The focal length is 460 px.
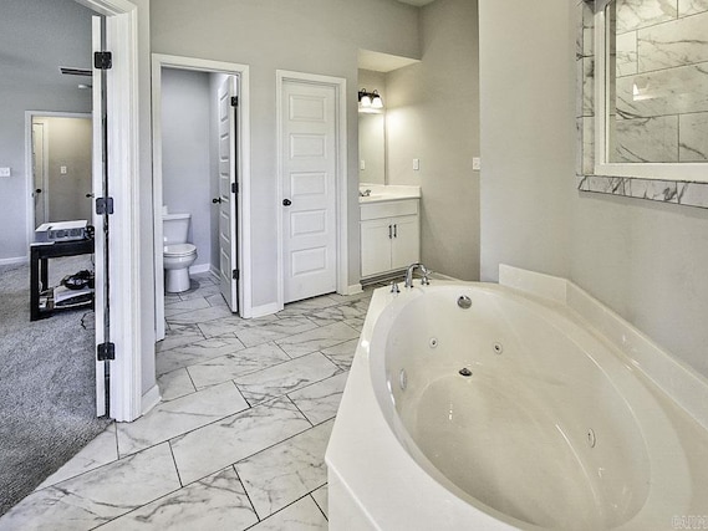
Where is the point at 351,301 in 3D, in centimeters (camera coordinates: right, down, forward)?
(-2, 34, 434)

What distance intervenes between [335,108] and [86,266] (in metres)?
4.15

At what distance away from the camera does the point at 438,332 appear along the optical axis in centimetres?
263

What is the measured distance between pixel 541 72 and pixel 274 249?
2.52 m

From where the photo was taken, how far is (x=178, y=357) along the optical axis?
304 cm

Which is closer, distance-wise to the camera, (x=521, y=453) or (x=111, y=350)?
(x=521, y=453)

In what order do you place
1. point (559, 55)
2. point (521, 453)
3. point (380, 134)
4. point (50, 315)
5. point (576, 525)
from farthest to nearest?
point (380, 134) > point (50, 315) > point (559, 55) > point (521, 453) > point (576, 525)

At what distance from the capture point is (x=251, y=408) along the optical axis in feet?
7.72

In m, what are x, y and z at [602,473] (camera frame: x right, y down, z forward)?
(0.85, 0.71, 1.56)

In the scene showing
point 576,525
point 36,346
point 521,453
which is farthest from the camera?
point 36,346

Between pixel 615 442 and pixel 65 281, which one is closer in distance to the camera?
pixel 615 442

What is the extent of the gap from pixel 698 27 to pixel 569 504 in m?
1.84

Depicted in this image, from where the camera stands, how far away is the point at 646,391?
4.70ft

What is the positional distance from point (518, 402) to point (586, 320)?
510 millimetres

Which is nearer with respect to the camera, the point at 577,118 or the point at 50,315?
the point at 577,118

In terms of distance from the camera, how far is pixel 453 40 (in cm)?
447

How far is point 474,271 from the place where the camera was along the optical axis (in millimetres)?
4591

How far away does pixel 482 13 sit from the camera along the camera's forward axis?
9.19ft

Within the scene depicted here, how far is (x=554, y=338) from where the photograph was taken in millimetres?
2023

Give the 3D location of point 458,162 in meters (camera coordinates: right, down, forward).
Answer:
(1.05, -1.04, 4.58)

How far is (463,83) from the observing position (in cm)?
442

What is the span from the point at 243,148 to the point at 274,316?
4.72ft

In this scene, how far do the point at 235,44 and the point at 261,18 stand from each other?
1.14 feet
